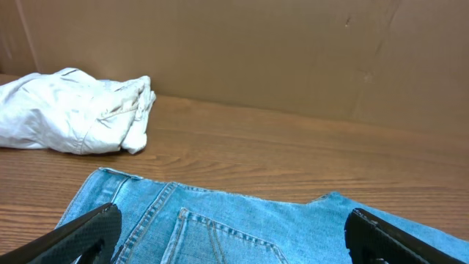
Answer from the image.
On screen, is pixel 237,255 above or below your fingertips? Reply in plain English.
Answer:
In the shot, pixel 237,255 is below the fingertips.
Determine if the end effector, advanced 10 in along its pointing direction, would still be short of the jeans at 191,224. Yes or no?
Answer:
no
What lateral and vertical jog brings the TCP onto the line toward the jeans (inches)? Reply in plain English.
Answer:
2.0 in left and 5.6 in down, roughly.
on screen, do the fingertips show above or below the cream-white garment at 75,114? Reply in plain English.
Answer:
The fingertips appear below the cream-white garment at 75,114 in the photo.
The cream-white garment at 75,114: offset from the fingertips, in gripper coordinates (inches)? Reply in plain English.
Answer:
Move 9.7 in left, 2.4 in down and 10.5 in forward.
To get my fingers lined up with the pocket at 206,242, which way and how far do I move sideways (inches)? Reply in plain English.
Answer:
Close to 1.2 in left.
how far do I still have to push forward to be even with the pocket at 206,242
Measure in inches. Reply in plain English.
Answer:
Approx. 4.2 in.
